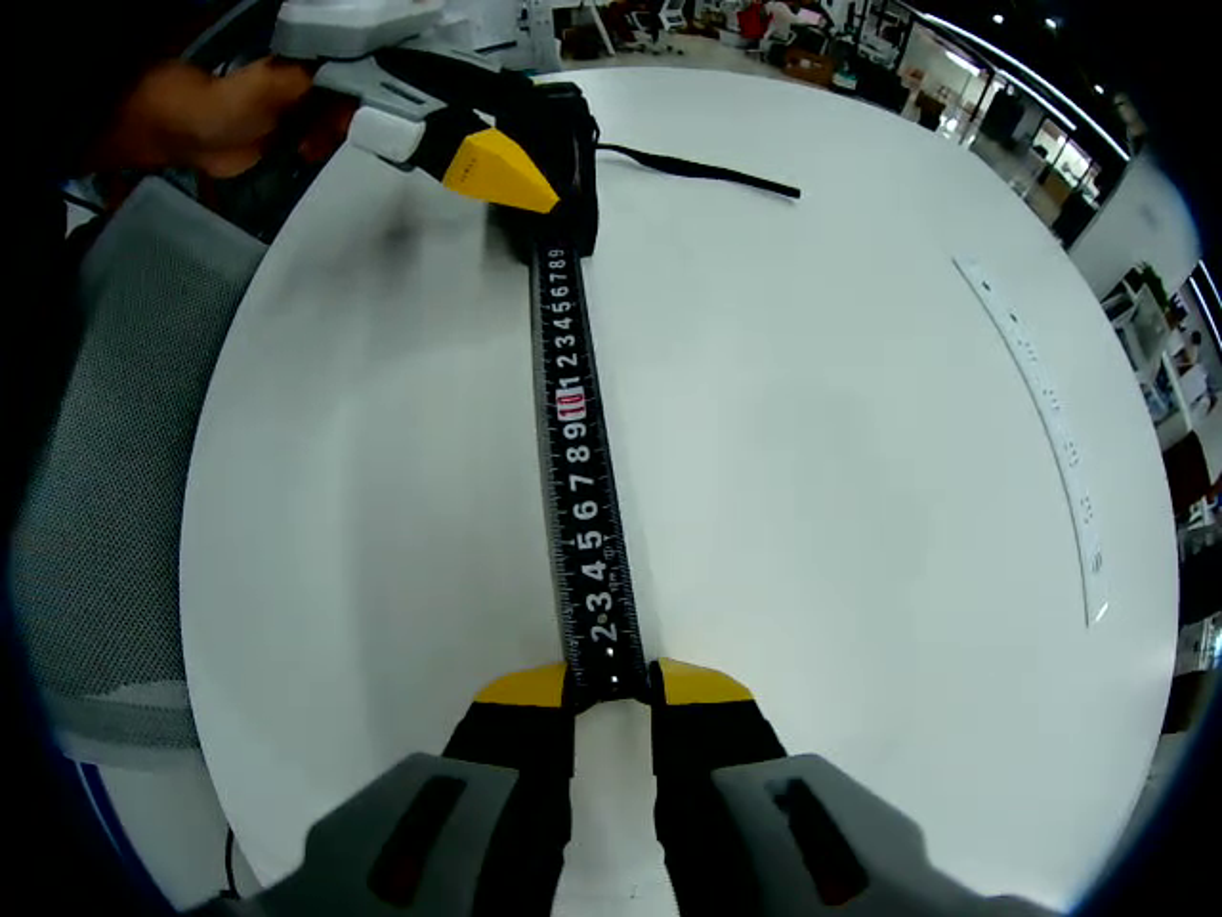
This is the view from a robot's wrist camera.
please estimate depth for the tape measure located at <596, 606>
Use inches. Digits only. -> 4.5
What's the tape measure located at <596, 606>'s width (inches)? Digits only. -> 0.8
